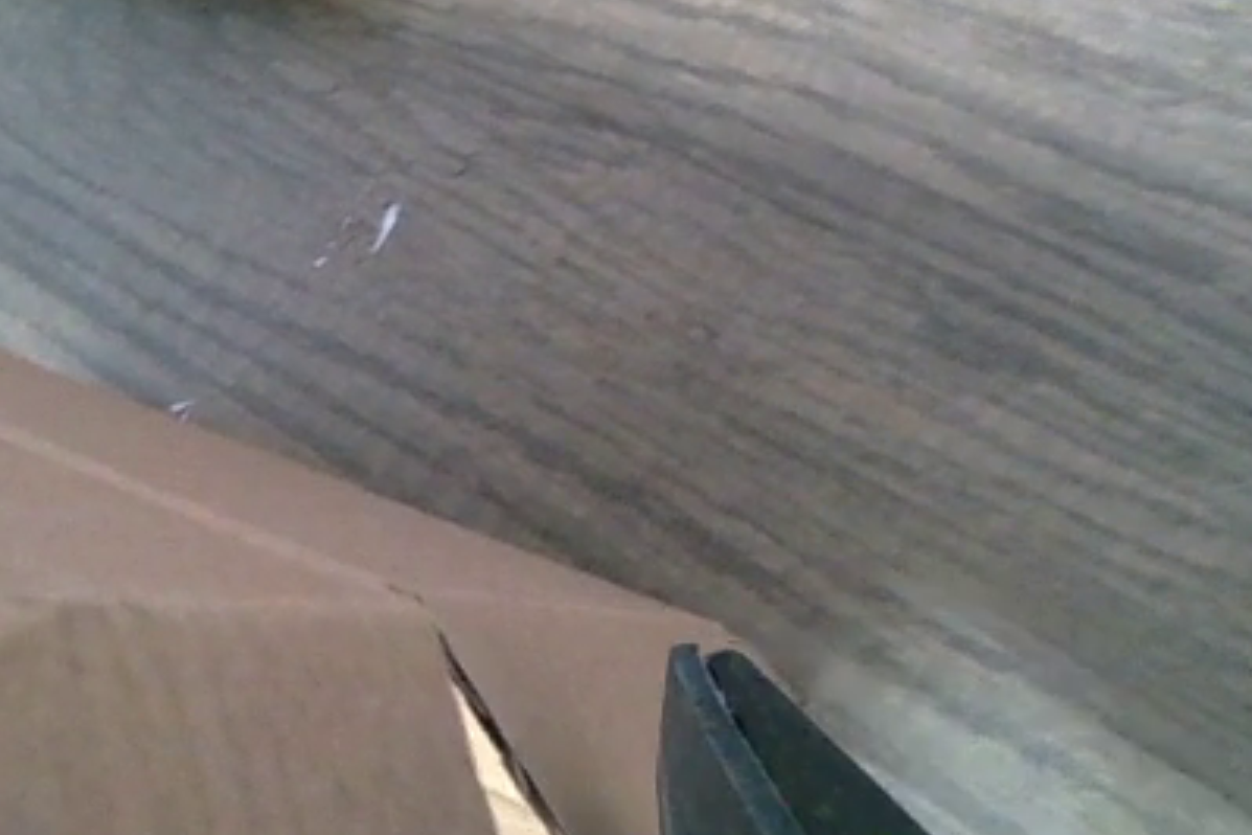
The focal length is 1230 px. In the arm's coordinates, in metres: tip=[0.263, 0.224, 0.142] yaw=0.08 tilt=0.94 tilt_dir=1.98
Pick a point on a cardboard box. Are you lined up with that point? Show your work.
Cardboard box: pixel (145, 695)
Going straight down, the gripper lands at: (478, 721)
Offset right in the image ≈ -0.003 m
Offset up in the image ≈ -0.002 m
Image right, in the arm's axes = (cos(yaw), sin(yaw)) = (cos(0.08), sin(0.08)) = (0.997, 0.080)
Image up, in the arm's axes = (-sin(yaw), cos(yaw)) = (-0.080, 0.997)
Move = offset right * image right + offset up * image up = -0.003 * (0.997, 0.080) + (-0.002) * (-0.080, 0.997) = (-0.003, -0.002) m
Target = tip + move = (0.263, 0.224) + (-0.003, -0.002) = (0.260, 0.222) m
Length of the move = sqrt((-0.003)^2 + (-0.002)^2) = 0.004 m
Lined up (within 0.02 m)? 0.004 < 0.02, so yes
